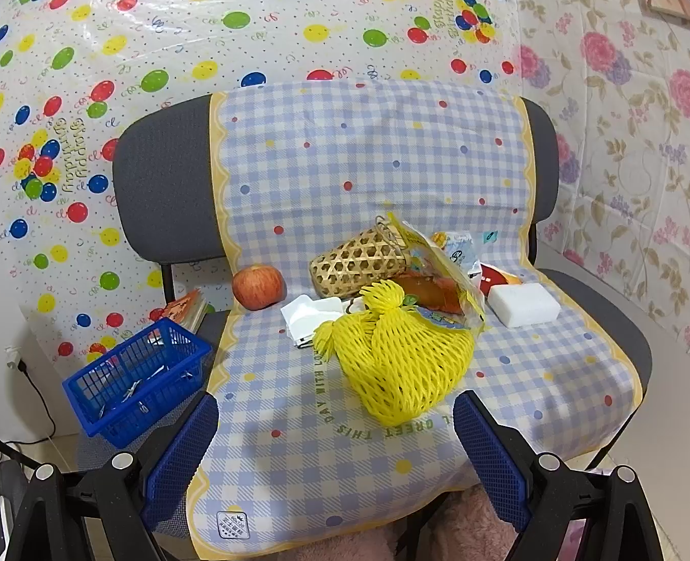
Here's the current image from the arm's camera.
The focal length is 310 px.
Depth to the checked cloth at (x=280, y=442), please. -> The range from the camera to the checked cloth at (x=280, y=442) is 26.7 centimetres.
Depth to the spot at (x=170, y=385), please. -> The range from the camera to the spot at (x=170, y=385) is 29.3 centimetres.
Depth to the apple at (x=257, y=287), please. -> The range from the camera to the apple at (x=257, y=287) is 46.0 centimetres.
Depth to the blue plastic basket at (x=138, y=376), please. -> The range from the camera to the blue plastic basket at (x=138, y=376) is 32.6 centimetres.
Depth to the woven bamboo basket at (x=357, y=269), please. -> The range from the camera to the woven bamboo basket at (x=357, y=269) is 44.1 centimetres.
Depth to the white crumpled paper at (x=311, y=315), please. -> The range from the camera to the white crumpled paper at (x=311, y=315) is 38.9 centimetres.
Can you tell me which is farther away, the spot at (x=200, y=466) or the spot at (x=601, y=264)? -> Of the pair the spot at (x=200, y=466) and the spot at (x=601, y=264), the one farther out is the spot at (x=601, y=264).
Can you tell how far the spot at (x=189, y=199) is from the camera? -> The spot at (x=189, y=199) lies at roughly 44.4 centimetres from the camera.
